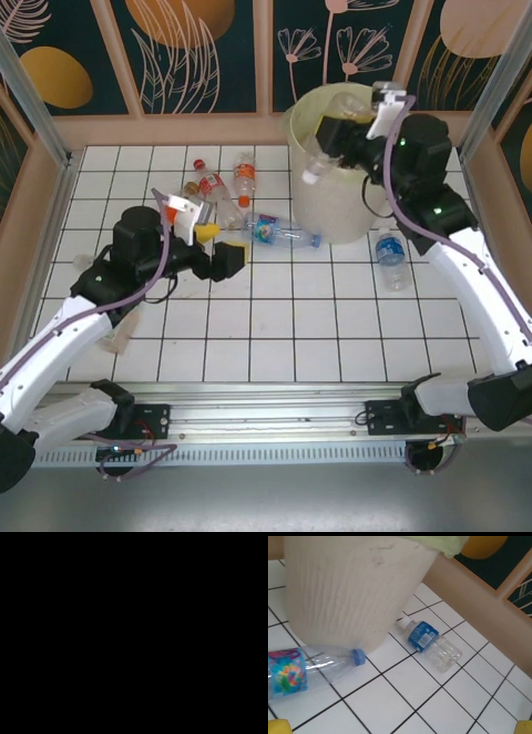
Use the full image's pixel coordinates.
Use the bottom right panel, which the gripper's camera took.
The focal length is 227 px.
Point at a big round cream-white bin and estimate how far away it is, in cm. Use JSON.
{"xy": [350, 579], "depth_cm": 30.8}
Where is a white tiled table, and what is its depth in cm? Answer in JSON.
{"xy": [406, 717], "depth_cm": 41.9}
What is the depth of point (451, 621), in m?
0.691
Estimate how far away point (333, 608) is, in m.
0.353
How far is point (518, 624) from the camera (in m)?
0.696
